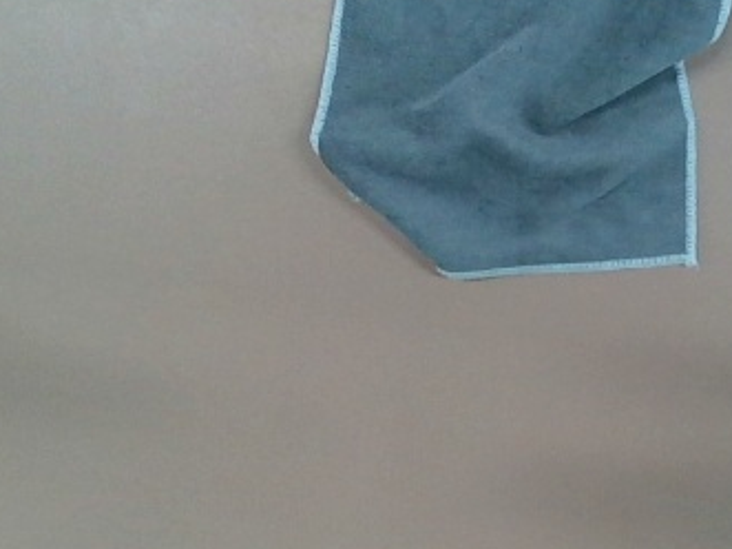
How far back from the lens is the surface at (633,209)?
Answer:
Estimated at 52.9 cm.
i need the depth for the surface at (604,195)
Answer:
Roughly 53.0 cm.
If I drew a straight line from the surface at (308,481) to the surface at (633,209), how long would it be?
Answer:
Around 28.2 cm.
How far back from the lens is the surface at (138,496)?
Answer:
Depth: 60.3 cm.
